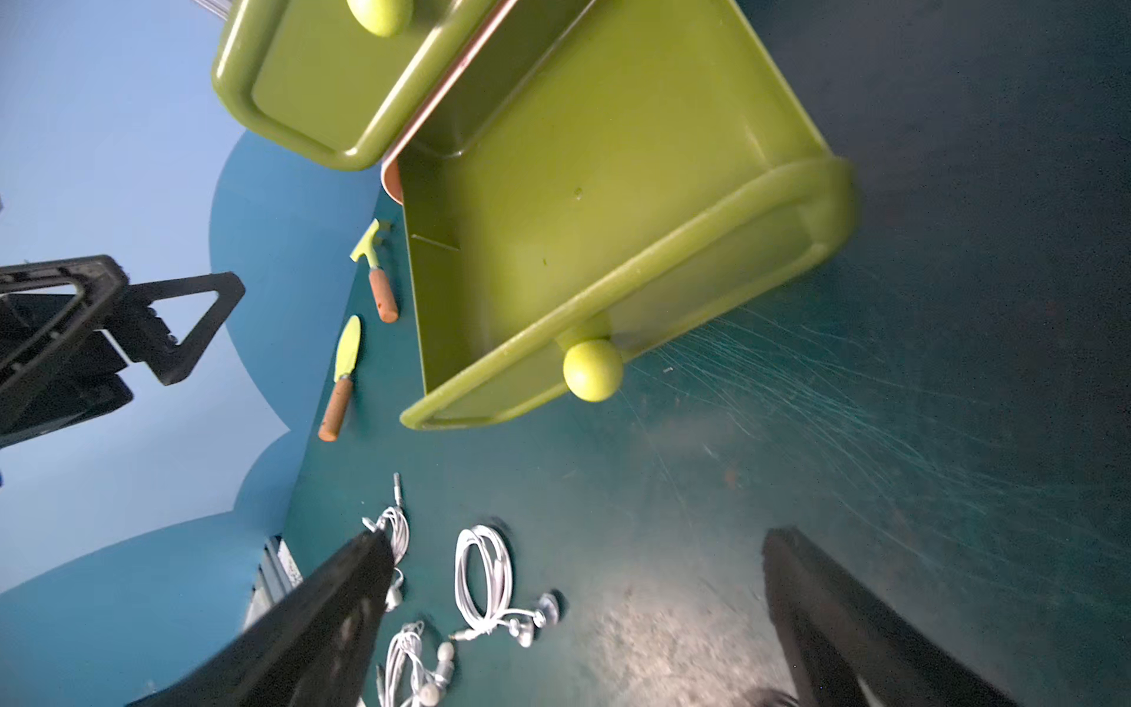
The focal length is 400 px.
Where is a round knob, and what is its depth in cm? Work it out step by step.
Pixel: (594, 366)
Endpoints: (564, 377), (623, 365)
Size in the image = √((623 - 564)² + (377 - 365)²) = 60 px
Physical size ≈ 2.3 cm
Distance = focal length · physical size / size in the image = 400 · 2.3 / 60 = 15.3 cm
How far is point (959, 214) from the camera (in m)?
0.171
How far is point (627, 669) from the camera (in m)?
0.221
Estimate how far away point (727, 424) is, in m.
0.216
